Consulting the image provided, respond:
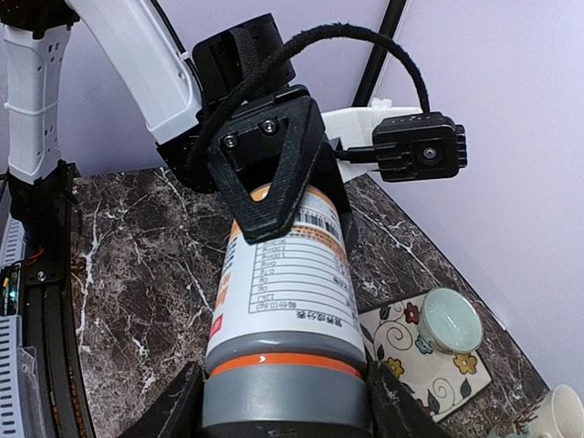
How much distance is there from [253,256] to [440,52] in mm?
726

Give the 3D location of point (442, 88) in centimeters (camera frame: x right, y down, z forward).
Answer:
(36.2, -30.0, 60.8)

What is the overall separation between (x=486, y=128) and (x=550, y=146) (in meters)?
0.15

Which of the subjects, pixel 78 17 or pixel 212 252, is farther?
pixel 212 252

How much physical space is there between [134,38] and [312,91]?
60.7cm

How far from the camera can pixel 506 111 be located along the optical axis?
486 mm

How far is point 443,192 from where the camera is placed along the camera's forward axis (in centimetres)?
65.5

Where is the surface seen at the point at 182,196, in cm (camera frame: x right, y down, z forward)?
(-19.2, -4.4, 57.5)

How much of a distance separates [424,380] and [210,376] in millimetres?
428

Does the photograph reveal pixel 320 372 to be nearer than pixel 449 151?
Yes

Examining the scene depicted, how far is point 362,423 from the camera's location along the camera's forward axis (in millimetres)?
67

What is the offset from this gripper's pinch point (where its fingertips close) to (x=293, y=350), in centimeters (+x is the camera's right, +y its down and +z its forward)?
(0.2, -1.8, -1.6)

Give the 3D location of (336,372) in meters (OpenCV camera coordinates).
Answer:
(0.014, 0.040, 0.074)

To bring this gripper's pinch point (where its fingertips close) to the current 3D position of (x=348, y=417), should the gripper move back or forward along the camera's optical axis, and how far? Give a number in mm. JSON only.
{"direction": "back", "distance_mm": 27}

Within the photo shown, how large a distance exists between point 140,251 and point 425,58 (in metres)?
0.73

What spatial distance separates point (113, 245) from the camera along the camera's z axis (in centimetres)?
44.6

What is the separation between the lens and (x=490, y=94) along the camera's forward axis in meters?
0.51

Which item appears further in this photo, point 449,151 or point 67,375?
point 67,375

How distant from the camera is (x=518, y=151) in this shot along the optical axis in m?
0.48

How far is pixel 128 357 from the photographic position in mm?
328

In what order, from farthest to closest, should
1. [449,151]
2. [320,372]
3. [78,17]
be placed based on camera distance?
[78,17], [449,151], [320,372]

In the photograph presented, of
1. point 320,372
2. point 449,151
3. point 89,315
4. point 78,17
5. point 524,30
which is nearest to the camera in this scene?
point 320,372

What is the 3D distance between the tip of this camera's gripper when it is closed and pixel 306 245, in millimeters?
46

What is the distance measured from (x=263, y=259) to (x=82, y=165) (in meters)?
0.65

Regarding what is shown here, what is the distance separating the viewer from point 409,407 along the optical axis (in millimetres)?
64

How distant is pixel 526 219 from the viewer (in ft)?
1.59

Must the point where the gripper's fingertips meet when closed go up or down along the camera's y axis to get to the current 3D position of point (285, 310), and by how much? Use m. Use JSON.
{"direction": "up", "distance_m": 0.027}
